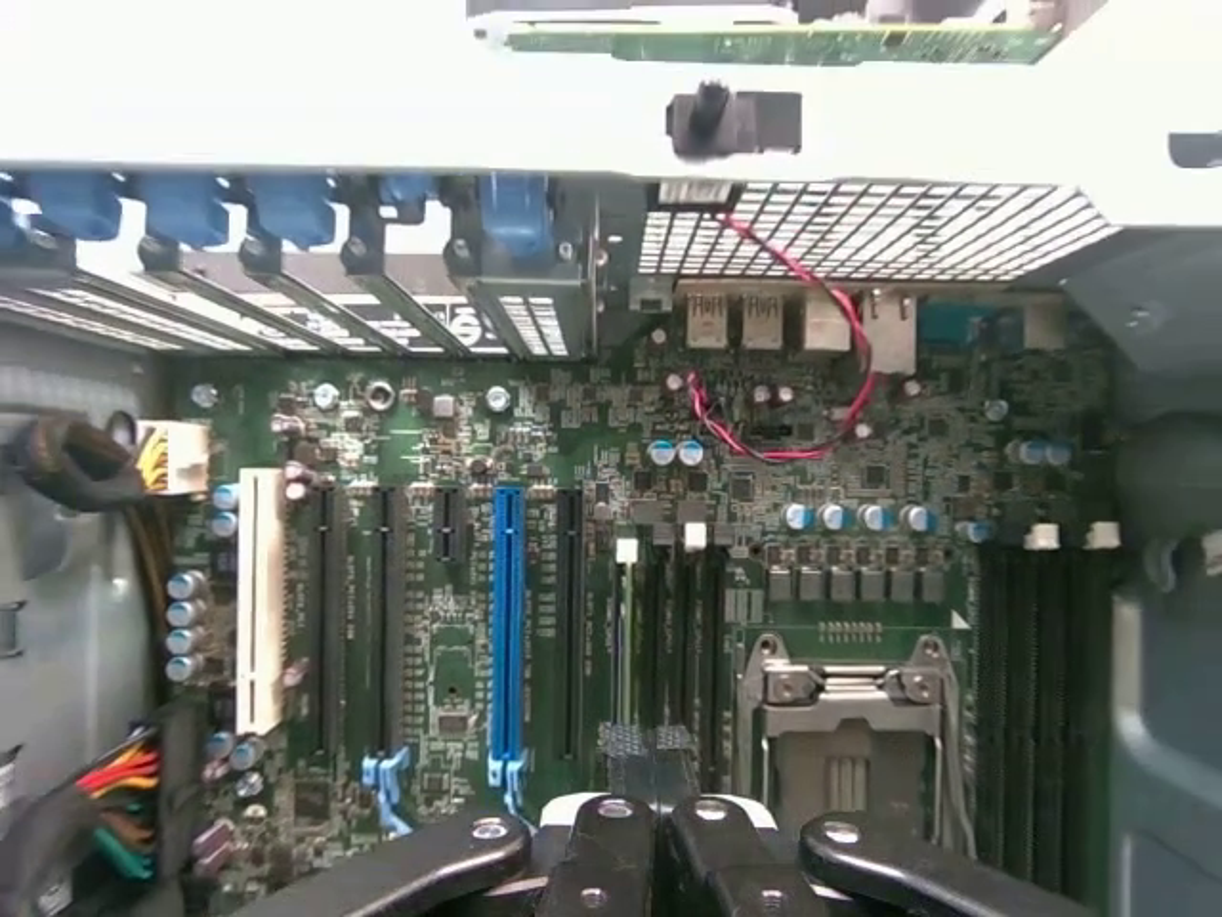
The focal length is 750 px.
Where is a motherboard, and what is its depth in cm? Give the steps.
Position in the image: (506, 587)
Opposite edges: (173, 608), (1096, 586)
Size in the image = sqrt((1096 - 173)**2 + (608 - 586)**2) = 923 px
True size ~ 31.2 cm
Depth = focal length * true size / size in the image = 750 * 31.2 / 923 = 25.4 cm
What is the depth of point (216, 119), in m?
0.106
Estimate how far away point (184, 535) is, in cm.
25.5
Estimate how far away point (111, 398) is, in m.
0.234
